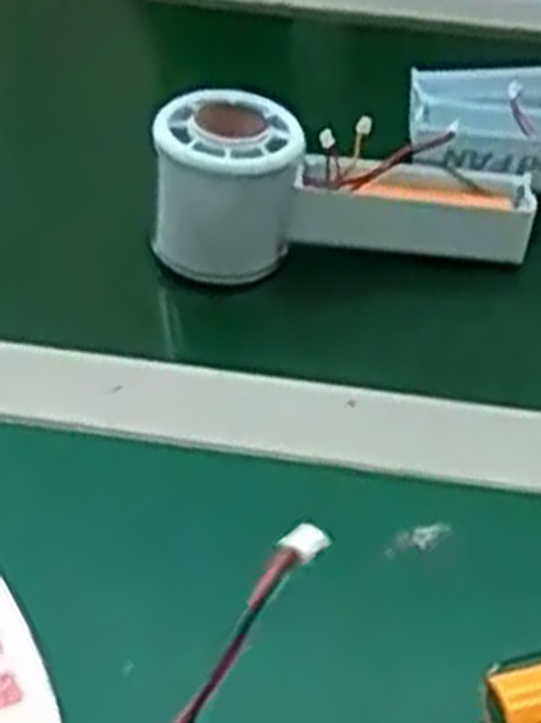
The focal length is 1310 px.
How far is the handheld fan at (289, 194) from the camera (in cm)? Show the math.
Edges: (156, 194), (535, 194)
Actual size: about 15.3 cm
Apparent size = 535 - 156 = 379 px
Depth = focal length * actual size / apparent size = 1310 * 15.3 / 379 = 52.9 cm
